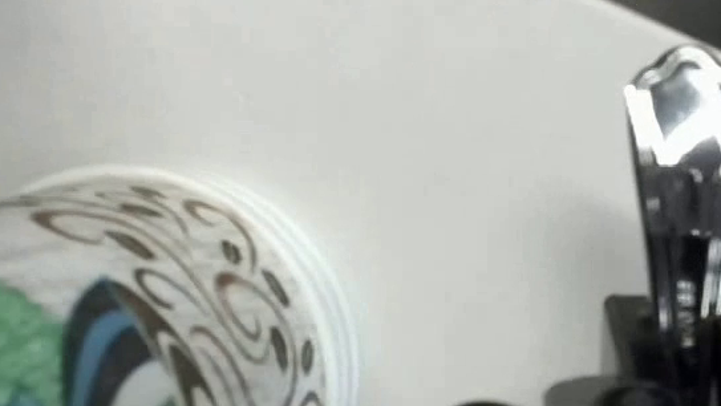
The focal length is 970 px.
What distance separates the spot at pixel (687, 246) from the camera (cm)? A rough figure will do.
Maybe 15 centimetres.
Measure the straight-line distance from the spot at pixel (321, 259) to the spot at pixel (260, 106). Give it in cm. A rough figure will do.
Best guess: 4 centimetres.
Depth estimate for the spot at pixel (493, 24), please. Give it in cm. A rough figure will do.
It's 22 centimetres away.
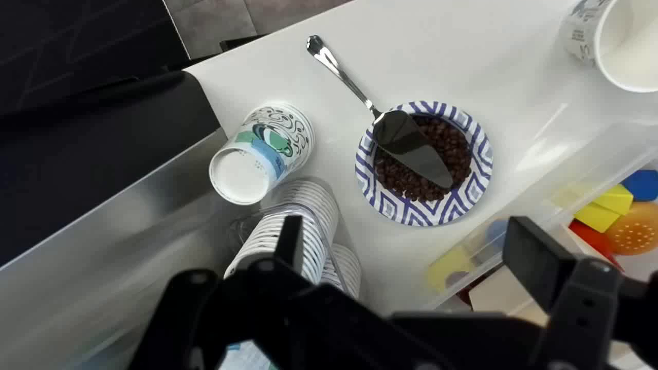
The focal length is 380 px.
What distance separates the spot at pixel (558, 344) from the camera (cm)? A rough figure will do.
Maybe 8 centimetres.
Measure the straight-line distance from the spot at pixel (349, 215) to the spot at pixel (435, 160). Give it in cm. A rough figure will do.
Best guess: 15 centimetres.
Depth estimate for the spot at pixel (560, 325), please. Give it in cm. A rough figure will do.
It's 8 centimetres away.
